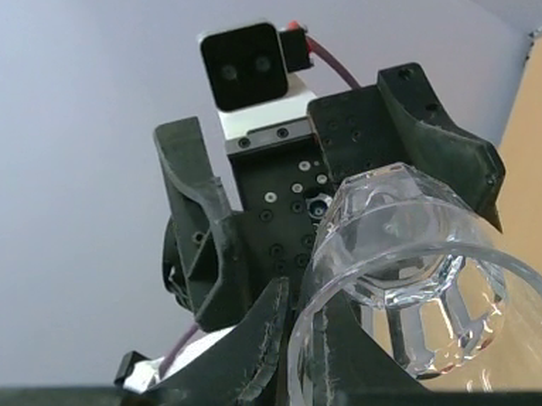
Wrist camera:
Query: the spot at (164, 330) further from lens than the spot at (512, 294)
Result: yes
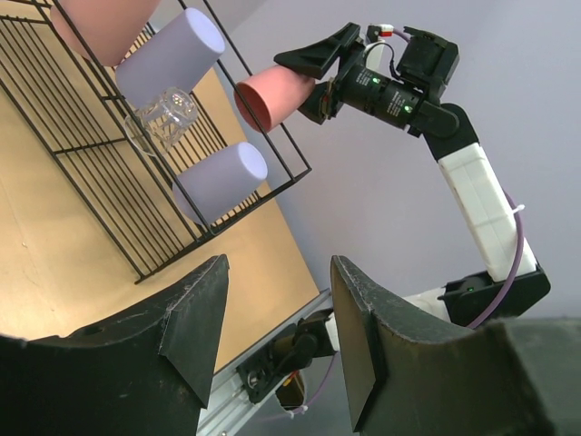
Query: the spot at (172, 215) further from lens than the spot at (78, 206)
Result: yes
